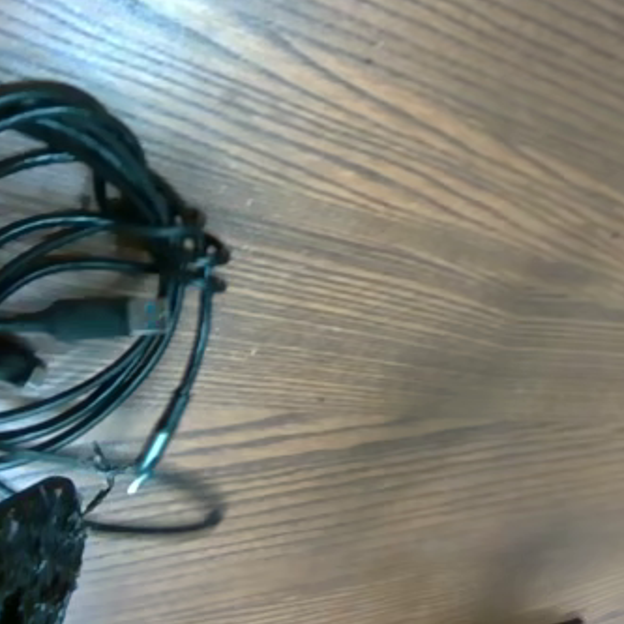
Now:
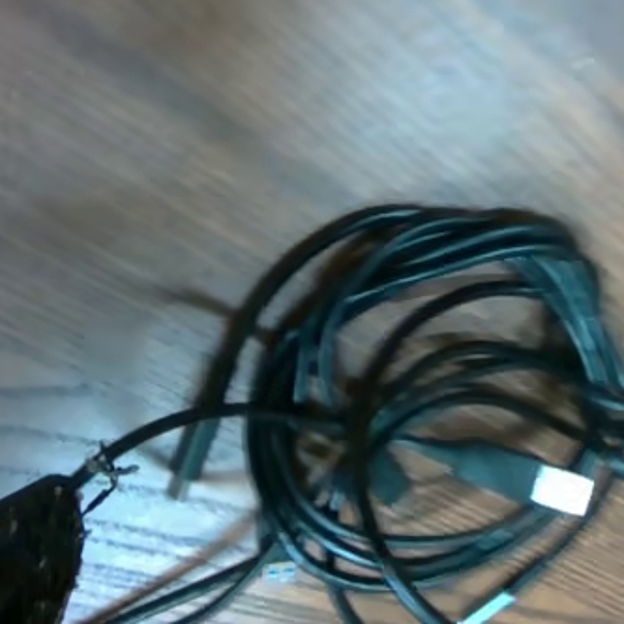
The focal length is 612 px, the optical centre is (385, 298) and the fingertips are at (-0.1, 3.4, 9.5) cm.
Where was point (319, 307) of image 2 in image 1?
out of view
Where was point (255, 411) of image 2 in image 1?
out of view
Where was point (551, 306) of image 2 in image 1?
[90, 165]
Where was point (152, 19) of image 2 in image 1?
out of view
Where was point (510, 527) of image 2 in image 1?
[126, 365]
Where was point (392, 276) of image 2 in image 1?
out of view
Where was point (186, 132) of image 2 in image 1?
out of view
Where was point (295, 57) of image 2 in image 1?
out of view
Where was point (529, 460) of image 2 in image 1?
[112, 304]
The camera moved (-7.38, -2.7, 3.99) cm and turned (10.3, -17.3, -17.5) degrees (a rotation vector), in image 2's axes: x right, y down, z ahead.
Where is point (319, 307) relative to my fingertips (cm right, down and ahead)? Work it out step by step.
Match in image 1: out of view, so can't triangulate
Estimated depth ≈ 18.3 cm
Right of the camera = (x - centre x) × depth / focal length = (319 - 385) × 18.3 / 612 = -2.0 cm
Down from the camera = (y - centre y) × depth / focal length = (307 - 298) × 18.3 / 612 = 0.3 cm
From the fingertips = (right, down, depth) - fingertips = (-2.0, 0.3, 18.3) - (-0.1, 3.4, 9.5) = (-1.9, -3.1, 8.8) cm
Would the fingertips close on that exact spot? no
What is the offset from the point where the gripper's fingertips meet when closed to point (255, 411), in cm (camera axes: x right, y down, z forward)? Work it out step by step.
Match in image 1: out of view, so can't triangulate
Estimated depth ≈ 18.6 cm
Right of the camera = (x - centre x) × depth / focal length = (255 - 385) × 18.6 / 612 = -4.0 cm
Down from the camera = (y - centre y) × depth / focal length = (411 - 298) × 18.6 / 612 = 3.4 cm
From the fingertips = (right, down, depth) - fingertips = (-4.0, 3.4, 18.6) - (-0.1, 3.4, 9.5) = (-3.9, 0.0, 9.1) cm
Would the fingertips close on that exact spot? no
